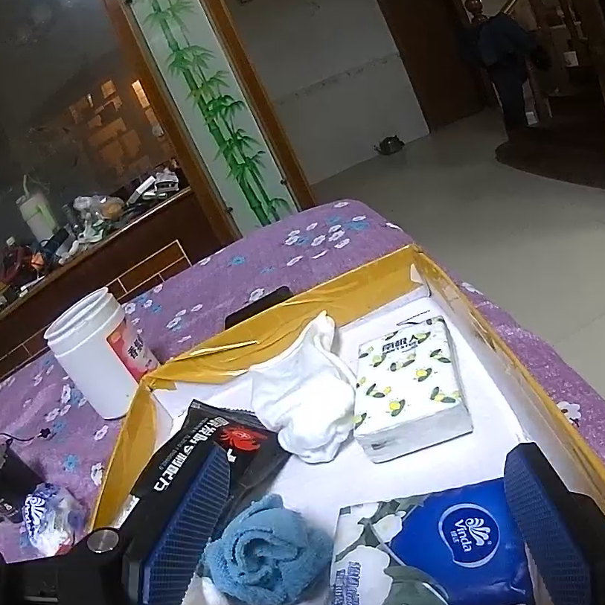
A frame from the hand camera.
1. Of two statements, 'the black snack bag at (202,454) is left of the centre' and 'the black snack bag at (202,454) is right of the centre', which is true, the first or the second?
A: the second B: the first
B
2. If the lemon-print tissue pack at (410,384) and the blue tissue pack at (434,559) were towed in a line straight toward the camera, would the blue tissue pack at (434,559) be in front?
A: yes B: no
A
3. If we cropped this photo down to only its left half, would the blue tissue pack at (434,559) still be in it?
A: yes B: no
B
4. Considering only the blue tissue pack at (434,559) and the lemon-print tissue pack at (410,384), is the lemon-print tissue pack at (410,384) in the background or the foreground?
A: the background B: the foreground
A
